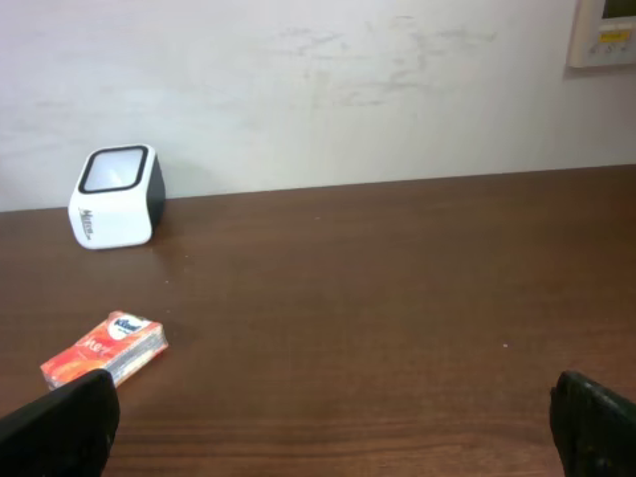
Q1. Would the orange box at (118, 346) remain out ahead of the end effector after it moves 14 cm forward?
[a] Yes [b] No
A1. a

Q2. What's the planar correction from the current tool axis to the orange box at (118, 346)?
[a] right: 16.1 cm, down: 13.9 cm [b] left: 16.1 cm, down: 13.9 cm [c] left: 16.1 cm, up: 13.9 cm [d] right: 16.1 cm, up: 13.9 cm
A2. b

